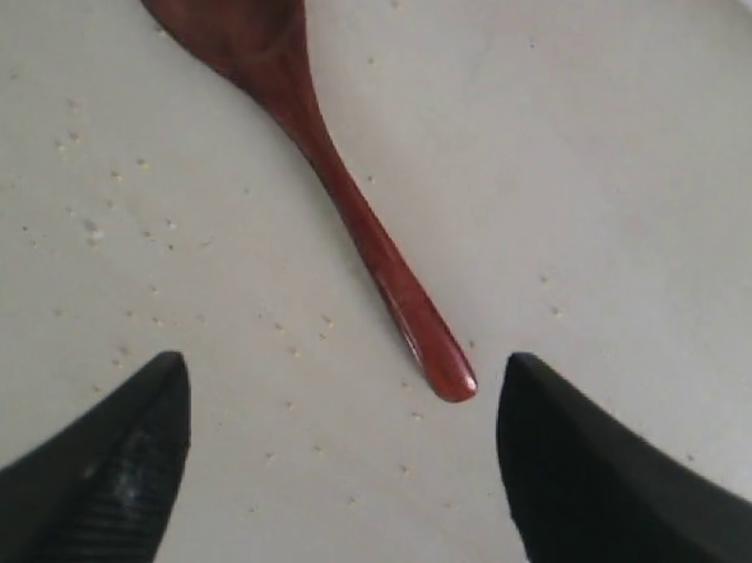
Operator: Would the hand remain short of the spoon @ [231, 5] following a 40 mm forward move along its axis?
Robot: yep
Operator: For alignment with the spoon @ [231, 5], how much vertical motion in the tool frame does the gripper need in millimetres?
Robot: 69 mm up
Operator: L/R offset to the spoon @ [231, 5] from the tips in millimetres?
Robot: 31 mm to the left
